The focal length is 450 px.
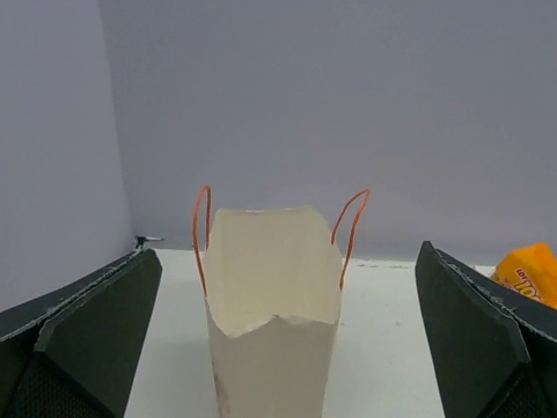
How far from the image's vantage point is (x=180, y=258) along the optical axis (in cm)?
88.8

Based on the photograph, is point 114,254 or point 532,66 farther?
point 114,254

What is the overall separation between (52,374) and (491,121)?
815mm

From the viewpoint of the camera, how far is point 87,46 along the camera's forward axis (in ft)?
2.166

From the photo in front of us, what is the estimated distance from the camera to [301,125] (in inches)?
31.02

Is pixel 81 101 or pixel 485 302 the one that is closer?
pixel 485 302

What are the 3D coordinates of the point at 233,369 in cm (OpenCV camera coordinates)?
(-4.5, 16.3, 46.2)

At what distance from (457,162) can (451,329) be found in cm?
77.1

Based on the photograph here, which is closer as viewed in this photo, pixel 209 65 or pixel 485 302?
pixel 485 302

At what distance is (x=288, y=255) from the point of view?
62.6cm

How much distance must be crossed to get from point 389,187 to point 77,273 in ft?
1.826

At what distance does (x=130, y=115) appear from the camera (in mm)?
792

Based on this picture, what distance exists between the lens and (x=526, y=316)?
0.084m

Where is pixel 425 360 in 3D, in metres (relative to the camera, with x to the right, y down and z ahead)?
(0.239, 0.247, 0.719)

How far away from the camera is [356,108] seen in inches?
30.11

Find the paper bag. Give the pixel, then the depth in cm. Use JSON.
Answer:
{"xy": [271, 343], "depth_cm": 44.6}

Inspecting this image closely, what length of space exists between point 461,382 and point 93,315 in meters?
0.087

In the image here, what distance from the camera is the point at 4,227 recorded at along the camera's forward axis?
19.54 inches
